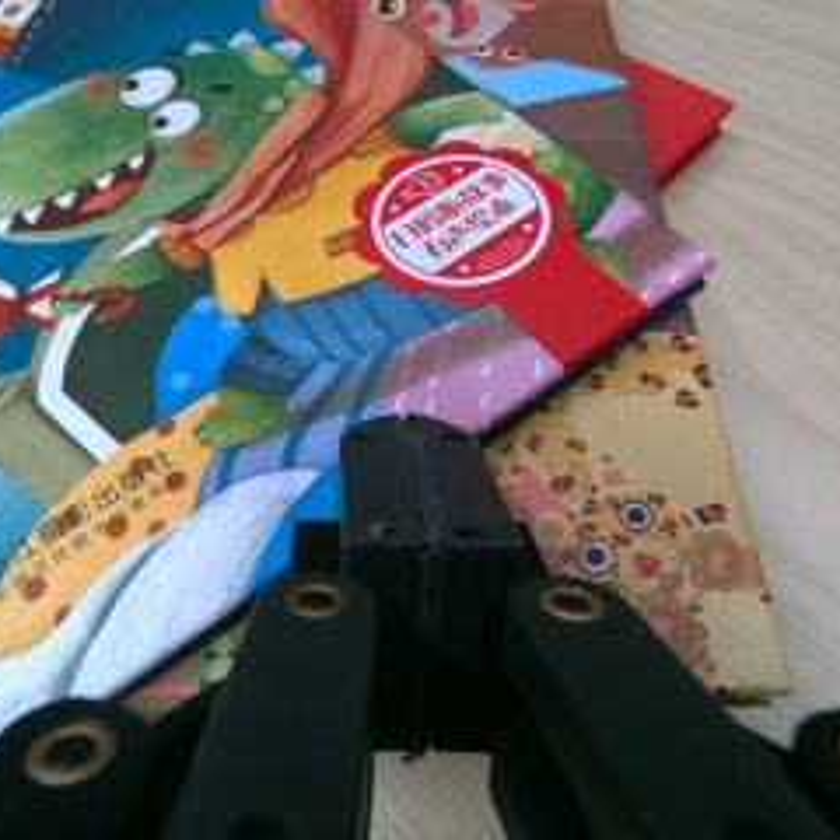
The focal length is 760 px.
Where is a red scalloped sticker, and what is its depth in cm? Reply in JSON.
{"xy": [463, 232], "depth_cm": 12.1}
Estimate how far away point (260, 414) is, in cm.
10.2
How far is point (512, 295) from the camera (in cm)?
11.4
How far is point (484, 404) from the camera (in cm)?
11.6
